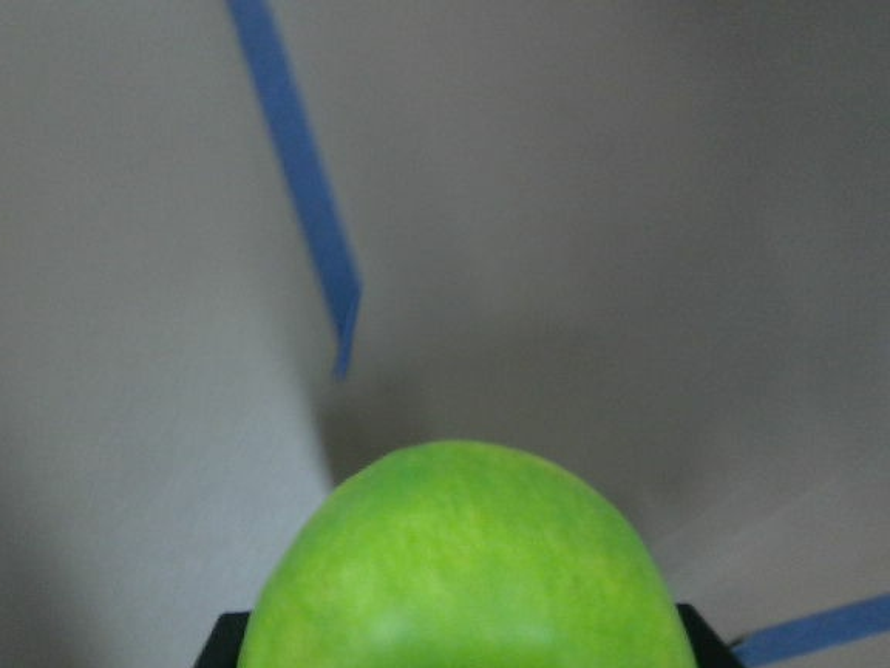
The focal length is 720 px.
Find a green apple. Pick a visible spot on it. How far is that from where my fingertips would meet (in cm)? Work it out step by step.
Where the fingertips would meet: pixel (451, 630), depth ≈ 16.0 cm
Green apple: pixel (465, 596), depth ≈ 13.0 cm
Ahead = object depth - fingertip depth = 13.0 - 16.0 = -3.0 cm
Right of the fingertips ≈ 0.0 cm
Down from the fingertips ≈ -1.7 cm
Straight-line distance = sqrt(ahead^2 + right^2 + down^2) = sqrt((-3.0)^2 + 0.0^2 + (-1.7)^2) = 3.4 cm
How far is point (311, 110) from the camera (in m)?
0.172
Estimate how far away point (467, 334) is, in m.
0.177
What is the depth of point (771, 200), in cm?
16.5
